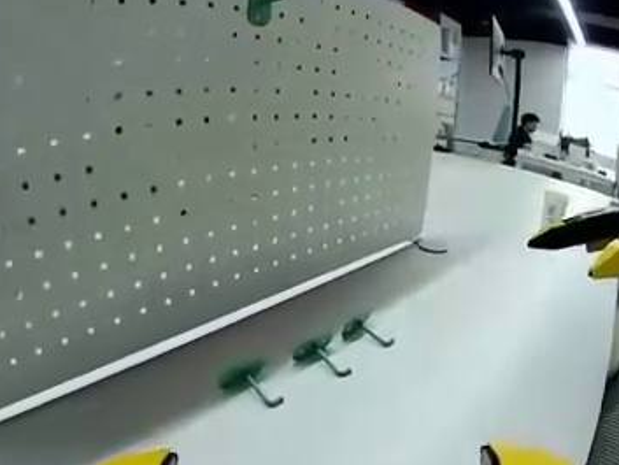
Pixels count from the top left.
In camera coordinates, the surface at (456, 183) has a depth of 1.164 m.
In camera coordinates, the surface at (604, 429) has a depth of 0.235 m.
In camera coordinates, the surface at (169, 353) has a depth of 0.321 m.
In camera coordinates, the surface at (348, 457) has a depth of 0.220 m.
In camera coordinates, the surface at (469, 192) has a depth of 1.064 m.
